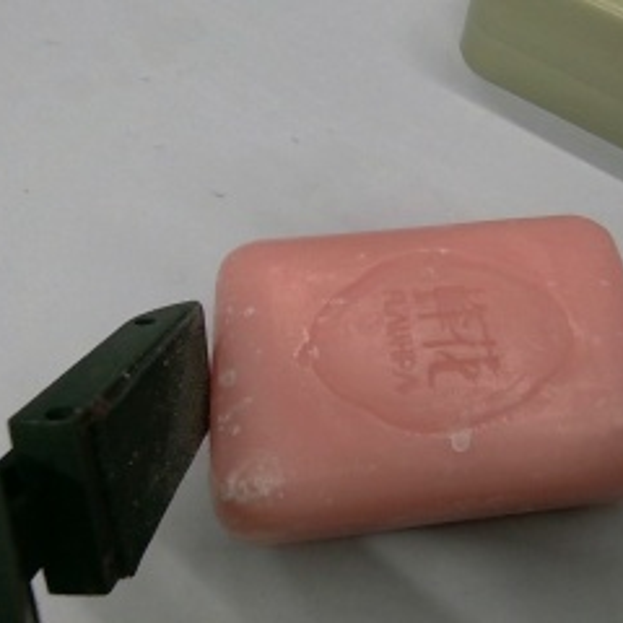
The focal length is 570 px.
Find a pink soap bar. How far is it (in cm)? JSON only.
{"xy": [439, 385], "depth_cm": 9.2}
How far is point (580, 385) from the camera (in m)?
0.093
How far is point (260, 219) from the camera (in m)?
0.143
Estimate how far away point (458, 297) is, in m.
0.099
